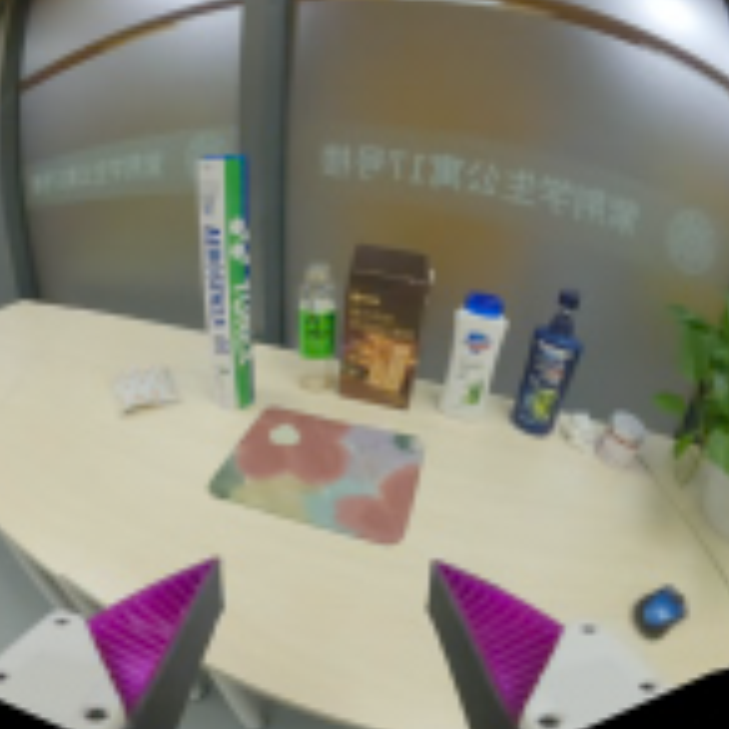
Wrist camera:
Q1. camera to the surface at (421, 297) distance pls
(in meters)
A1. 0.610

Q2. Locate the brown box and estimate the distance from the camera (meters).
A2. (386, 327), 0.650 metres

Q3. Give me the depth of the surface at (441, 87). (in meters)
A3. 0.647

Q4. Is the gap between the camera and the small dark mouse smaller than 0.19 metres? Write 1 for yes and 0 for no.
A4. 0

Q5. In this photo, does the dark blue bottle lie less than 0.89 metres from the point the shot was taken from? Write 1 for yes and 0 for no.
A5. 1

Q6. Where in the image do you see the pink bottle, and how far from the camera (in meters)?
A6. No pink bottle in this image.

